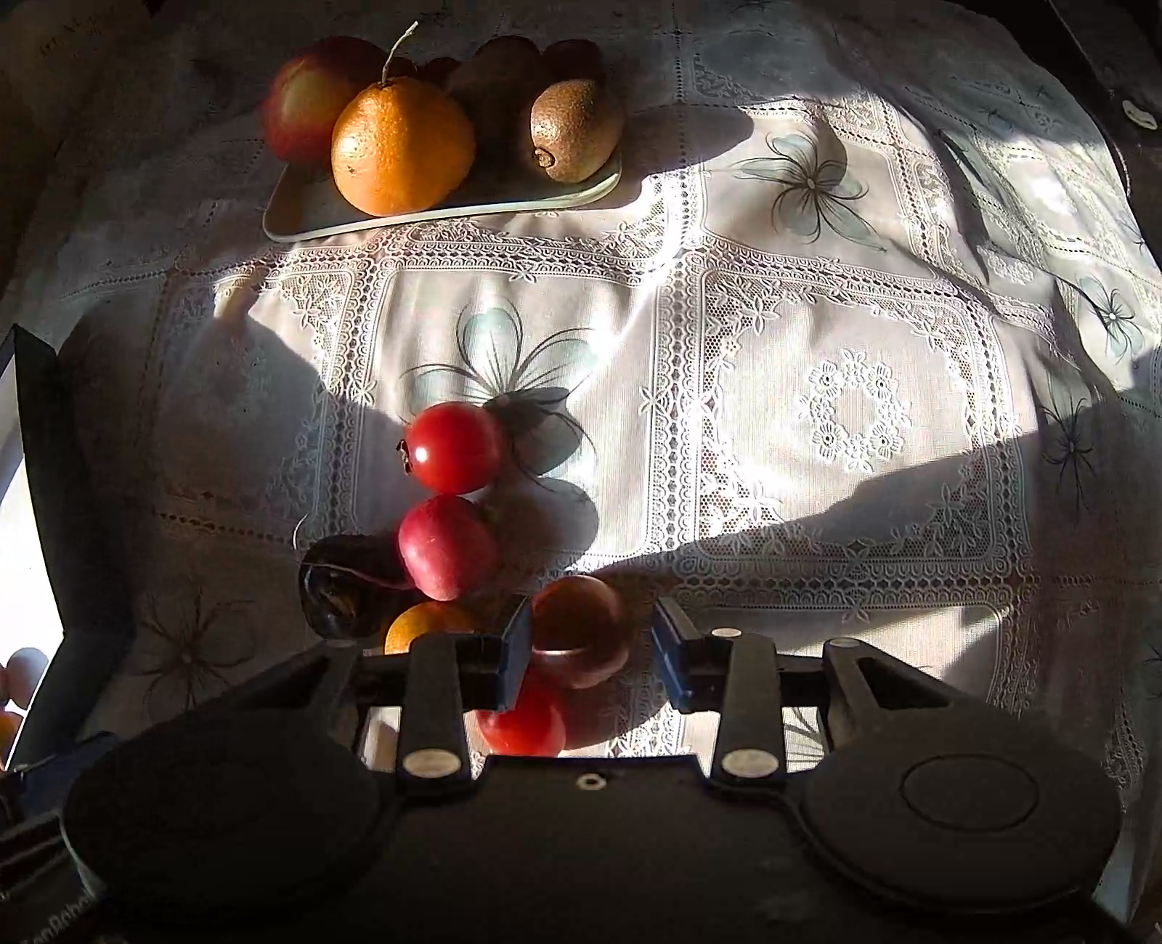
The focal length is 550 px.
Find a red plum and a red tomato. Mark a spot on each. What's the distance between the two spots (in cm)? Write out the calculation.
Red plum: at (447, 547), depth ≈ 16.7 cm
Red tomato: at (454, 447), depth ≈ 17.3 cm
Gap across the image ≈ 3.2 cm
Depth gap = 17.3 − 16.7 = 0.6 cm
Straight-line distance = √(gap across the image² + depth gap²) = √(3.2² + 0.6²) = 3.3 cm
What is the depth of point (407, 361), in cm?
19.7
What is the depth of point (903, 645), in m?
0.15
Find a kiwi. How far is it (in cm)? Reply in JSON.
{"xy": [574, 131], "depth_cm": 19.3}
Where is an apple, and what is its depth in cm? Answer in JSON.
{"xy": [309, 95], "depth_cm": 18.0}
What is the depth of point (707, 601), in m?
0.17
